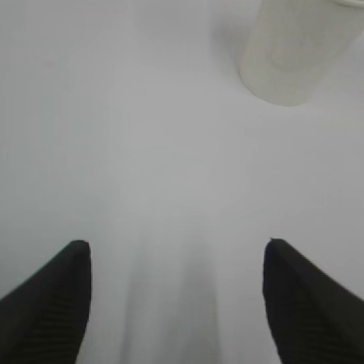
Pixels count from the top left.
Between the spot at (358, 105) and the spot at (357, 289), the one more in the foreground is the spot at (357, 289).
The camera sees the cup near (298, 49) at a depth of twenty-one centimetres.
Between the cup near (298, 49) and the spot at (171, 247), the distance is thirteen centimetres.
From the lens, the spot at (60, 186) is about eighteen centimetres away.
